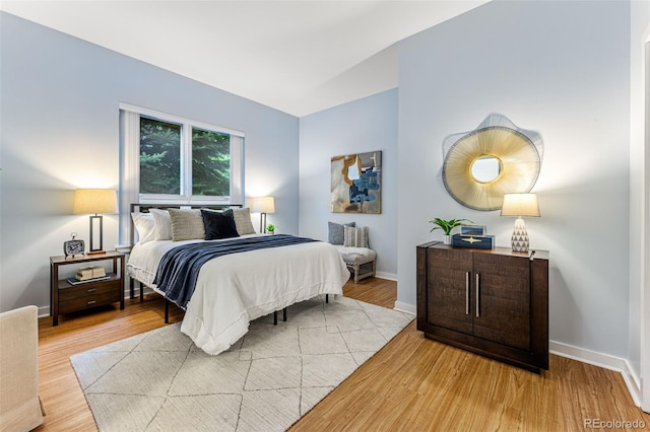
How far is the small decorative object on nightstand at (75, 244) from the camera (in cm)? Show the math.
Edge pixels: (74, 232), (74, 256)
True size ≈ 25.8 cm
Apparent size = 256 − 232 = 24 px
Focal length ≈ 280 px
Distance from the camera = focal length × true size ÷ apparent size = 280 × 25.8 ÷ 24 = 301.0 cm
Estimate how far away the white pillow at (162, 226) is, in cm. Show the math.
Edge pixels: (159, 209), (163, 240)
True size ≈ 38.4 cm
Apparent size = √((163 − 159)² + (240 − 209)²) = 31 px
Distance from the camera = focal length × true size ÷ apparent size = 280 × 38.4 ÷ 31 = 346.8 cm
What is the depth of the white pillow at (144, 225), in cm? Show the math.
Edge pixels: (142, 212), (142, 243)
True size ≈ 37.3 cm
Apparent size = 243 − 212 = 31 px
Distance from the camera = focal length × true size ÷ apparent size = 280 × 37.3 ÷ 31 = 336.9 cm
